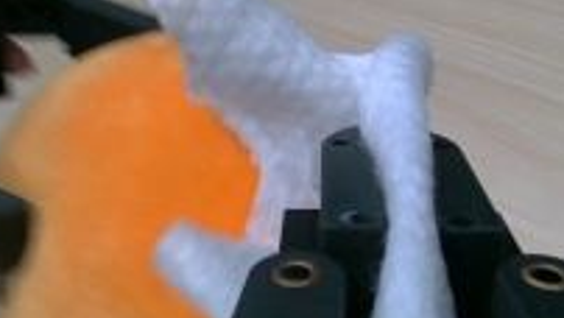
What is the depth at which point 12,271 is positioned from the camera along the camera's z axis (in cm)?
12.5

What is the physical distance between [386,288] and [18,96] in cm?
39.1

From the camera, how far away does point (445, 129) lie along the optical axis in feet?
0.828

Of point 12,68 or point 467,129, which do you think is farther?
point 467,129

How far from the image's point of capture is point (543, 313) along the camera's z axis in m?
0.061

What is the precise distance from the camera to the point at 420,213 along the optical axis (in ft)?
0.261

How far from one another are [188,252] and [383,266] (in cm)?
4.0

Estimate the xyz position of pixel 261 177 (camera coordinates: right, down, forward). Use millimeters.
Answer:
(-4, 3, 121)

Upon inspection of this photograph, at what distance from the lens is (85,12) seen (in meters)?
0.194

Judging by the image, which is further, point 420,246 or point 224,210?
point 224,210

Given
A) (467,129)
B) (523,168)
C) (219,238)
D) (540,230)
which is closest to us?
(219,238)

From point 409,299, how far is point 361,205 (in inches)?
0.58

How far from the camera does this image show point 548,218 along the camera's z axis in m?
0.204

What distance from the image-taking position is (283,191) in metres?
0.117

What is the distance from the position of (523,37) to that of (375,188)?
0.745ft

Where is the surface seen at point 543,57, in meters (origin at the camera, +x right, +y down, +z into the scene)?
(0.118, -0.046, 0.264)

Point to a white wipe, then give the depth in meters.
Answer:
(403, 216), 0.080 meters

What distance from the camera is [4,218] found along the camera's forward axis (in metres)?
0.121
